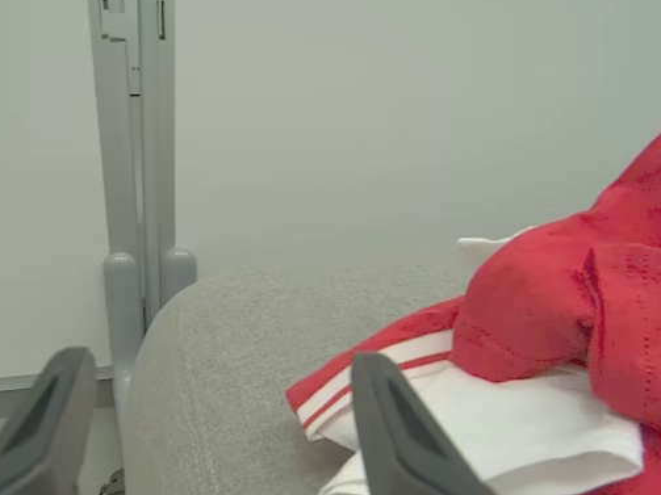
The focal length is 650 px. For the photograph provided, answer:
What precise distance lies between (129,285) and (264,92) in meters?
0.26

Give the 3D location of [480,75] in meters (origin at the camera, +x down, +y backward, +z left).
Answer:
(-0.189, -0.783, -0.161)

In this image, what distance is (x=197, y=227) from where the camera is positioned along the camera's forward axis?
737 mm

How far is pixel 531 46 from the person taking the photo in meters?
0.79

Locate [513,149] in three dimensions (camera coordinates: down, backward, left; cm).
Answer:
(-11.5, -84.2, -21.3)

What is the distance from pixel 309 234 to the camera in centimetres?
79.3

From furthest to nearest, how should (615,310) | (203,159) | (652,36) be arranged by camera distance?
(652,36) > (203,159) > (615,310)

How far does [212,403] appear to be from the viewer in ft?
1.16

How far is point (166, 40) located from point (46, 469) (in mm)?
625

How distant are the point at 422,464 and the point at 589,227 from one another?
0.690ft

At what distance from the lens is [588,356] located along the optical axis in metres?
0.23

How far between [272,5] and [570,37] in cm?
34.9

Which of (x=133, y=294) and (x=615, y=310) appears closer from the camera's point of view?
(x=615, y=310)

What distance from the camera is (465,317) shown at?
0.27m

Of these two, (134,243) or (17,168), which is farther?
(134,243)

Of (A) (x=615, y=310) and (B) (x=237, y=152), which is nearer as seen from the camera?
(A) (x=615, y=310)

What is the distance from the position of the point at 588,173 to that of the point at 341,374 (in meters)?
0.70

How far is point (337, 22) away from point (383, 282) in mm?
356

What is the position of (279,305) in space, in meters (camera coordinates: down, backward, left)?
(0.038, -0.426, 0.033)

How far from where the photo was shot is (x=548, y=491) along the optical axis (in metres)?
0.21

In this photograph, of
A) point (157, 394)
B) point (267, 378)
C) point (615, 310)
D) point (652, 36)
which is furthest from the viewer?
point (652, 36)

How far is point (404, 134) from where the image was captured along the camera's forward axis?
2.561ft

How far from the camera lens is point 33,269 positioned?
2.244 ft
